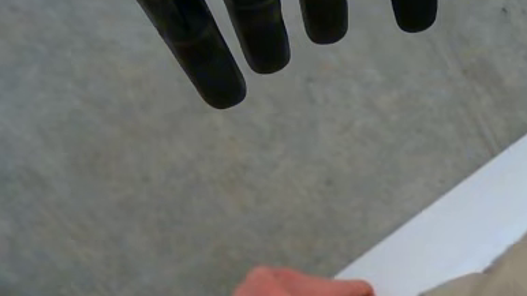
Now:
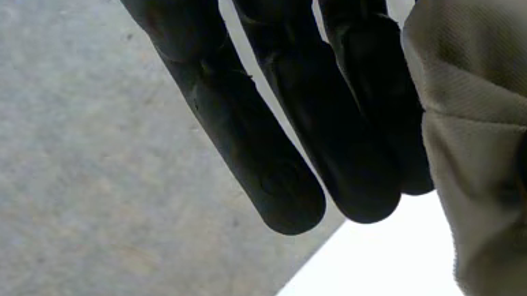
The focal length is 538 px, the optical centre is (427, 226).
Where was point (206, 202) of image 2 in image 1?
[306, 155]
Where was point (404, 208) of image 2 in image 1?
[500, 192]
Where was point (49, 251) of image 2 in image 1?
[155, 172]
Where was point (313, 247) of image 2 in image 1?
[396, 223]
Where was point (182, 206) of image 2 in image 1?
[283, 155]
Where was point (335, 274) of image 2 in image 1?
[418, 247]
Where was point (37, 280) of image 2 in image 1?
[139, 198]
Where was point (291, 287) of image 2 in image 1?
[370, 256]
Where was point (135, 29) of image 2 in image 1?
out of view
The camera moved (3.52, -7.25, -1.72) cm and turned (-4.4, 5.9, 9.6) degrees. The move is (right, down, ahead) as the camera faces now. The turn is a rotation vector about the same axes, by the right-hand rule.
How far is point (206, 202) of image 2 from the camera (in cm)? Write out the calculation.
In image 1: (306, 155)
Lens distortion: small
Corrected for the turn = (306, 155) rotated by (4.4, -5.9, -9.6) degrees = (230, 137)
Disparity in y = 137 - 202 = -65 px
Pixels from centre = 137 - 226 = -89 px
Depth = (focal length * move down - pixels from centre * move ahead) / disparity = (538 * (-7.25) - (-89) * (-1.72)) / (-65) = (-3900.5 - 153.08) / (-65) = -4053.58 / (-65) = 62.4 cm
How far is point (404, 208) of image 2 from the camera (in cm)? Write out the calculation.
In image 1: (500, 192)
Lens distortion: small
Corrected for the turn = (500, 192) rotated by (4.4, -5.9, -9.6) degrees = (435, 144)
Disparity in y = 144 - 208 = -64 px
Pixels from centre = 144 - 226 = -82 px
Depth = (focal length * move down - pixels from centre * move ahead) / disparity = (538 * (-7.25) - (-82) * (-1.72)) / (-64) = (-3900.5 - 141.04) / (-64) = -4041.54 / (-64) = 63.1 cm
